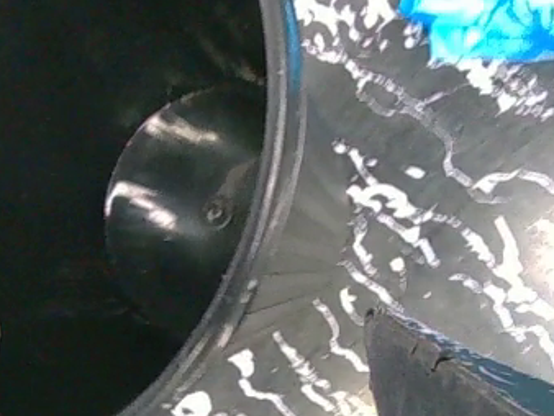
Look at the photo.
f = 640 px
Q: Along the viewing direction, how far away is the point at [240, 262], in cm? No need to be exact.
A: Estimated at 16 cm.
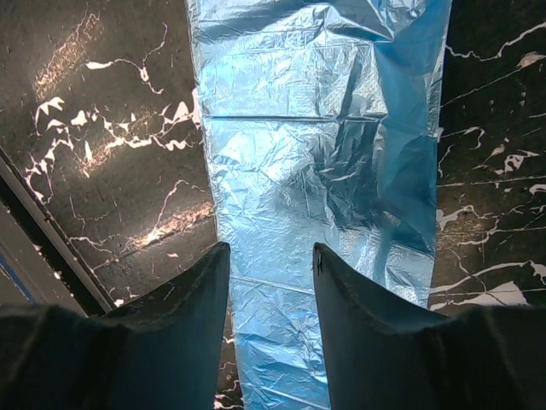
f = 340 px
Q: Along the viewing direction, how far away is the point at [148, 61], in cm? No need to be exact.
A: Estimated at 17 cm.
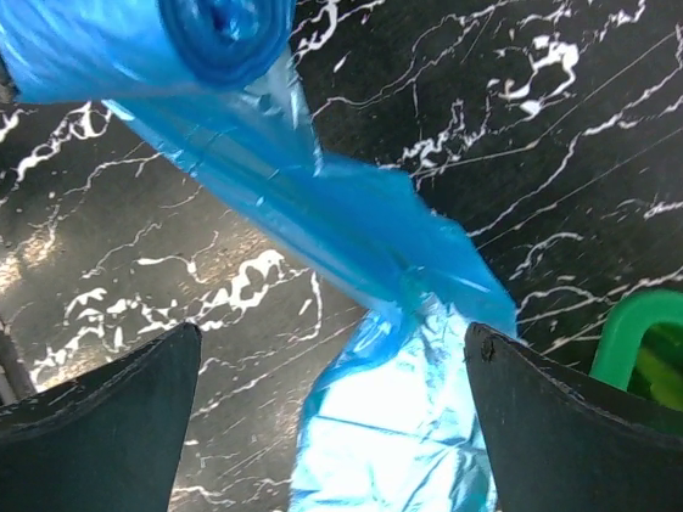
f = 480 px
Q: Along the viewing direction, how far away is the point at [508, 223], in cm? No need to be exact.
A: Estimated at 25 cm.
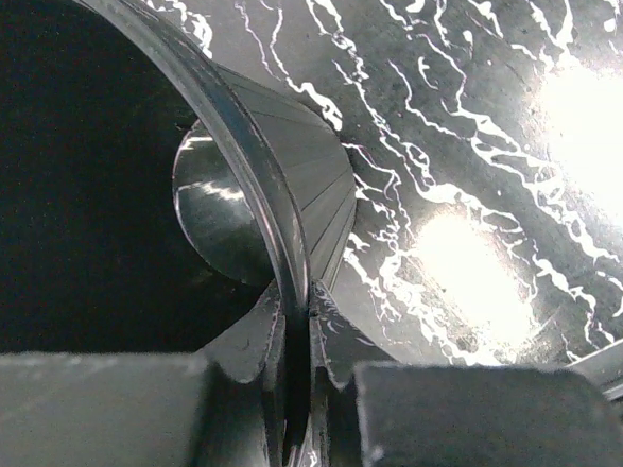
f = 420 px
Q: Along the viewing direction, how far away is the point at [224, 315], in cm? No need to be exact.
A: Estimated at 27 cm.
